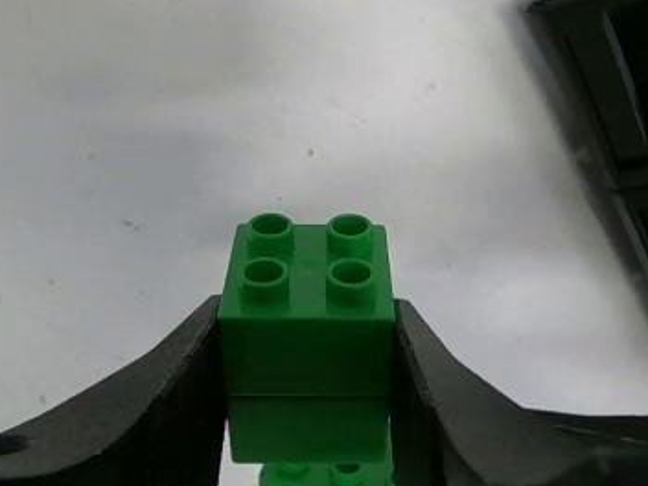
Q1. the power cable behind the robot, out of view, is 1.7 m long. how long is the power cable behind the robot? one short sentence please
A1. the power cable is 1.7 m long.

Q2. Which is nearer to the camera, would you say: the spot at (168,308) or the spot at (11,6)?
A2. The spot at (11,6), it seems.

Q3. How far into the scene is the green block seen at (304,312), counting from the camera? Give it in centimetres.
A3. Its depth is about 12.7 cm.

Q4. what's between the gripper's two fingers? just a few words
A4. green toy bricks

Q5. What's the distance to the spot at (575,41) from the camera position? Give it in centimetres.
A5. Looks like 30.1 cm.

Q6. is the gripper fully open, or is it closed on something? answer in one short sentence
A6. the gripper is closed on something.

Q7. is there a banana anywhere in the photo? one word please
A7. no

